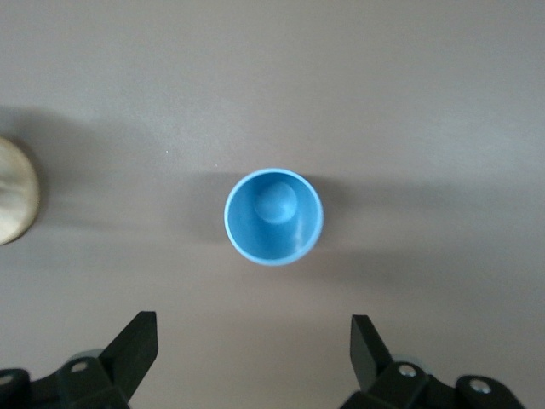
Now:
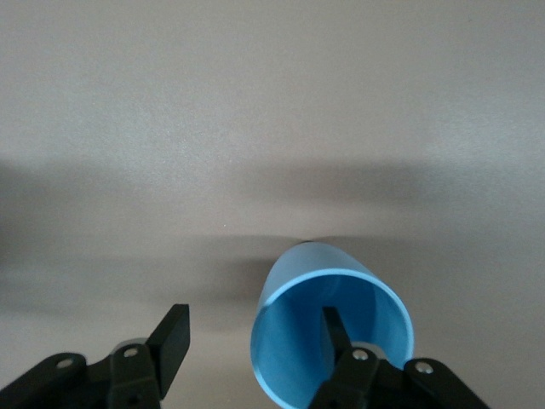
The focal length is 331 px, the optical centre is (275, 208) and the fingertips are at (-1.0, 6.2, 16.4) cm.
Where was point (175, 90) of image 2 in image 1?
[184, 70]
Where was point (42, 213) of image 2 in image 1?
[87, 155]
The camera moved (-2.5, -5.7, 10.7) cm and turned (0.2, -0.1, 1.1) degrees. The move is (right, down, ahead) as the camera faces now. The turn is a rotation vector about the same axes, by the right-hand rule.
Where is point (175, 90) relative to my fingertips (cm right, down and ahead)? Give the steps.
Same point in image 1: (184, 70)
Lens distortion: small, but there's too little parallax to triangulate reliably
Estimated depth ≈ 24.2 cm
Right of the camera = (x - centre x) * depth / focal length = (175 - 275) * 24.2 / 331 = -7.3 cm
Down from the camera = (y - centre y) * depth / focal length = (90 - 208) * 24.2 / 331 = -8.6 cm
From the fingertips = (right, down, depth) - fingertips = (-7.3, -8.6, 24.2) - (-1.0, 6.2, 16.4) = (-6.3, -14.8, 7.8) cm
Would the fingertips close on that exact spot? no
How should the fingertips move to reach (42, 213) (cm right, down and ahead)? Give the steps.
Same point in image 1: (87, 155)
Lens distortion: small
Corrected for the turn = (87, 155) rotated by (-0.2, 0.1, -1.1) degrees = (87, 160)
Disparity in y = 160 - 213 = -53 px
Pixels from centre = 160 - 208 = -48 px
Depth = (focal length * move down - pixels from centre * move ahead) / disparity = (331 * (-5.7) - (-48) * 10.7) / (-53) = (-1886.7 - (-513.6)) / (-53) = -1373.1 / (-53) = 25.9 cm
Right of the camera ≈ -18.4 cm
Down from the camera ≈ 0.4 cm
From the fingertips = (right, down, depth) - fingertips = (-18.4, 0.4, 25.9) - (-1.0, 6.2, 16.4) = (-17.4, -5.8, 9.5) cm
Would the fingertips close on that exact spot? no
